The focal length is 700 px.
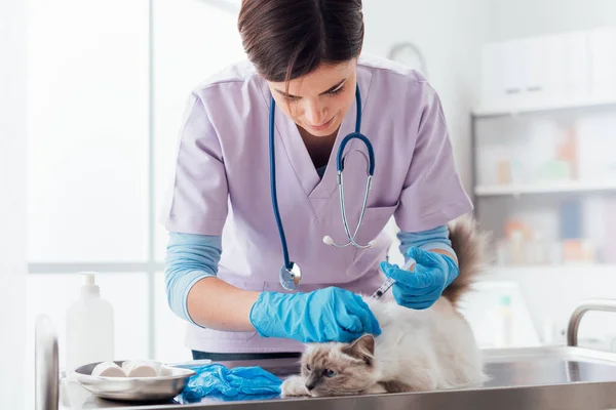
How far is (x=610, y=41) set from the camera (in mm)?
3756

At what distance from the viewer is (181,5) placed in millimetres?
2902

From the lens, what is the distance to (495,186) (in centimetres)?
416

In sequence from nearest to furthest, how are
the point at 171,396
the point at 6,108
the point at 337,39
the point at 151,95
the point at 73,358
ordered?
the point at 171,396 → the point at 337,39 → the point at 73,358 → the point at 6,108 → the point at 151,95

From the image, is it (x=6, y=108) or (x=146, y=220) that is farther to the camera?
(x=146, y=220)

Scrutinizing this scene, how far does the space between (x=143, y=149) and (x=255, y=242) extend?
1.46m

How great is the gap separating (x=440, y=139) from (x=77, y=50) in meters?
1.61

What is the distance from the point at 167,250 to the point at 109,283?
142 cm

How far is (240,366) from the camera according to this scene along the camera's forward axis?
1.30 m

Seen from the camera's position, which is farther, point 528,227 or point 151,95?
point 528,227

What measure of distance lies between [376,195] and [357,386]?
0.50 meters

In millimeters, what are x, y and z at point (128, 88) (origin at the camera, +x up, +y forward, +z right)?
(457, 2750, -702)

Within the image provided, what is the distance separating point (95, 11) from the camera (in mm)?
2617

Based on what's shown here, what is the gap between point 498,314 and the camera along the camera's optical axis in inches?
141

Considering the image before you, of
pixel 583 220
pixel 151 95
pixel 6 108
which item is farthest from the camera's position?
pixel 583 220

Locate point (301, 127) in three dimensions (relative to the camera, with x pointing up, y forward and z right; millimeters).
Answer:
(160, 1452, -14)

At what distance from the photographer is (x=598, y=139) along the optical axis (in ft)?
12.6

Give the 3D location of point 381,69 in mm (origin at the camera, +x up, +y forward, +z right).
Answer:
(287, 1479, 155)

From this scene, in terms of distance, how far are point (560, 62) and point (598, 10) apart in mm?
549

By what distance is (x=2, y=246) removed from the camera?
190 centimetres

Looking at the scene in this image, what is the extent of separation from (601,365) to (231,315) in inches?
27.7

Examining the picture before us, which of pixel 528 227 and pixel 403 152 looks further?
pixel 528 227

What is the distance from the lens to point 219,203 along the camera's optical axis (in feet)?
4.55
